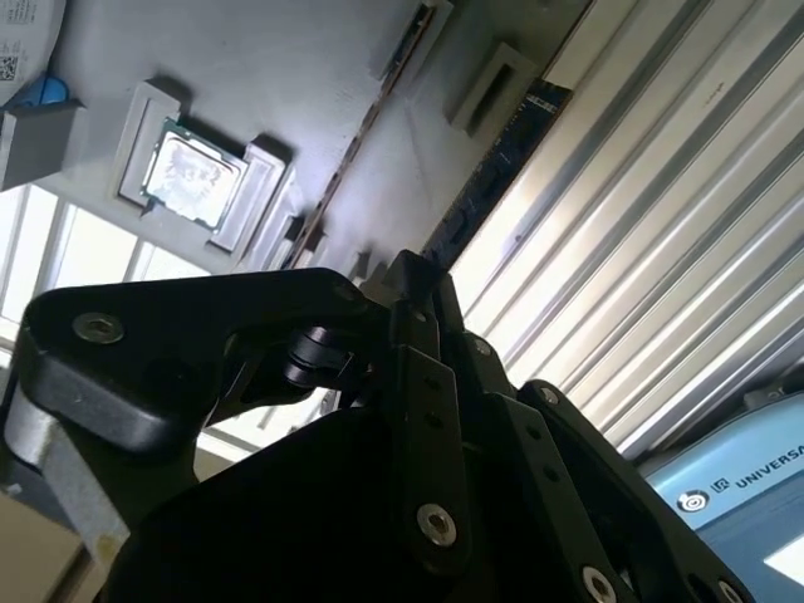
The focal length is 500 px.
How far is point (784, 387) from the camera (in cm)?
27.6
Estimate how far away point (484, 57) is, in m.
0.201
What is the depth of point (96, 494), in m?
0.062
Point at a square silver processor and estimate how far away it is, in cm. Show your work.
Pixel: (194, 179)
Opposite edges: (153, 157), (232, 197)
Span in the image = sqrt((232 - 153)**2 + (197 - 157)**2) = 89 px
Physical span ~ 3.6 cm
Depth = focal length * physical span / span in the image = 500 * 3.6 / 89 = 20.2 cm
